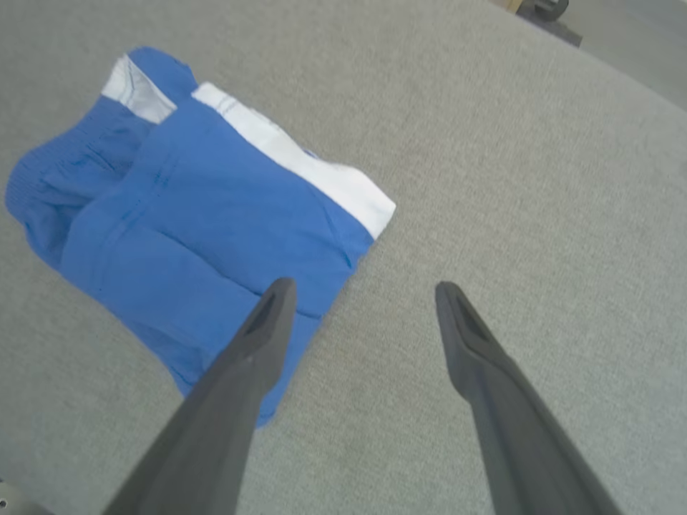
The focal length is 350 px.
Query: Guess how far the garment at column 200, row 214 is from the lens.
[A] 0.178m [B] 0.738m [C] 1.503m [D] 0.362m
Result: [A]
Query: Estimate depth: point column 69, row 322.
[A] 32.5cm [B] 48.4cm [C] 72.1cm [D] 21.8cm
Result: [D]
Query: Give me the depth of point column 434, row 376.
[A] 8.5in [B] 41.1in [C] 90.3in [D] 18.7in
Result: [A]
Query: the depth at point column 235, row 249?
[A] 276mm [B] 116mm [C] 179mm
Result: [C]
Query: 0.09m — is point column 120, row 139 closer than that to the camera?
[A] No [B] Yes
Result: [A]
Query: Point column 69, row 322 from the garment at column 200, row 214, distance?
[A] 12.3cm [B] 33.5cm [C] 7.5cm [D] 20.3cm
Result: [A]
